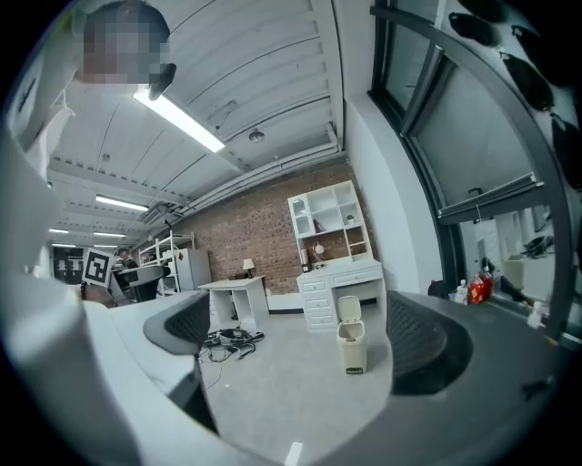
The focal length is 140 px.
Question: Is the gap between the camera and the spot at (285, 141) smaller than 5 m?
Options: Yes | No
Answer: Yes

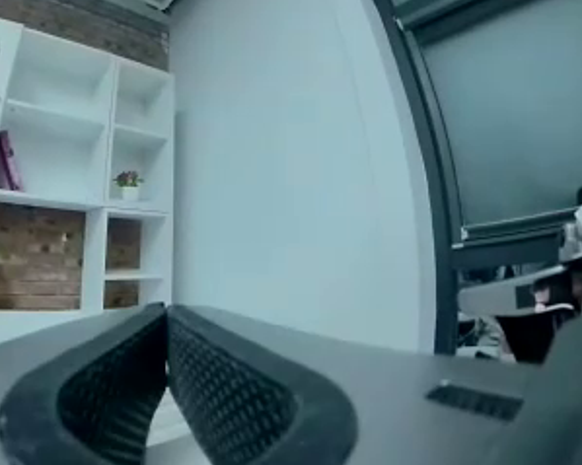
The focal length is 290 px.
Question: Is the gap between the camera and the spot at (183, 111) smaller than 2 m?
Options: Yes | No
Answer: Yes

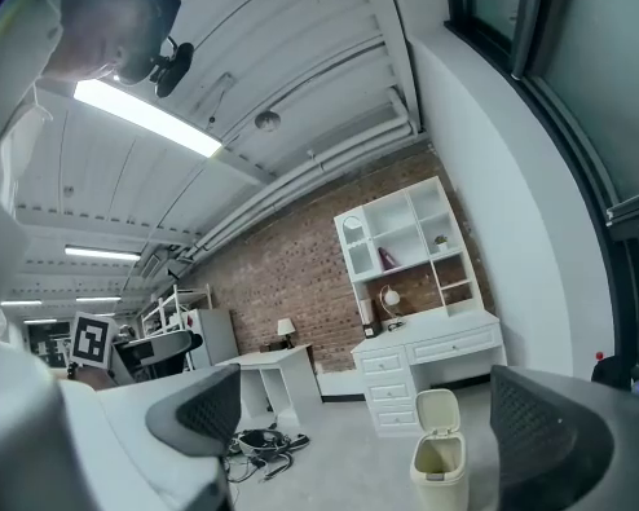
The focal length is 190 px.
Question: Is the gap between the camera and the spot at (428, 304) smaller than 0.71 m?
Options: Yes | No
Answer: No

